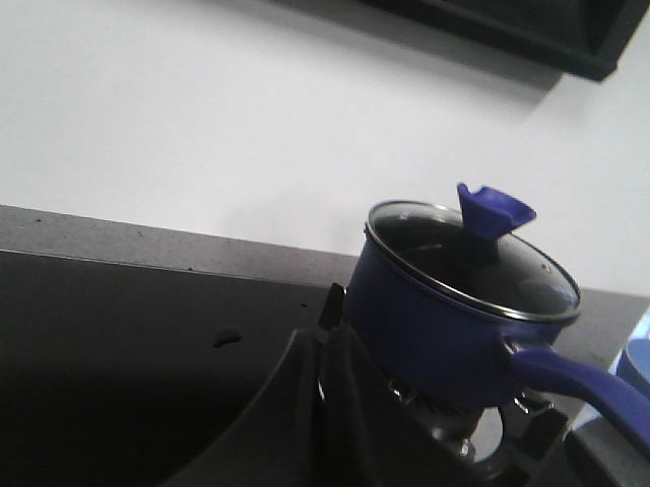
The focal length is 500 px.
Aligning the TCP with the pot at column 459, row 308 requires a shift to the right.
In this image, the depth of the pot at column 459, row 308 is roughly 12.1 in.
